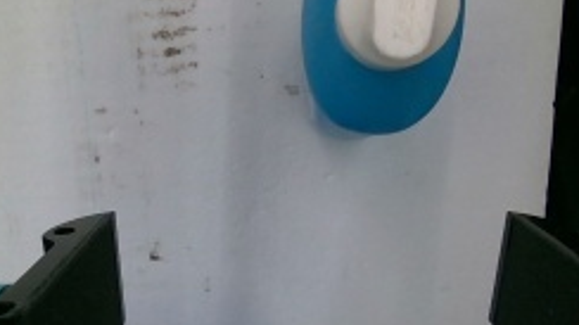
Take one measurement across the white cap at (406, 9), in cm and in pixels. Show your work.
Actual size ~ 3.3 cm
Opposite edges: (338, 9), (459, 9)
Size in the image = 459 - 338 = 121 px
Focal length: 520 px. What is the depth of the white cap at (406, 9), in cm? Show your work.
Distance from the camera = focal length * actual size / size in the image = 520 * 3.3 / 121 = 14.2 cm
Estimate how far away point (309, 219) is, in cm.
34.3
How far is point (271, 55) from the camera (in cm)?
32.5
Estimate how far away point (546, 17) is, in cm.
31.0
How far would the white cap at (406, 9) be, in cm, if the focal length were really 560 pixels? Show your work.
Distance from the camera = focal length * actual size / size in the image = 560 * 3.3 / 121 = 15.3 cm
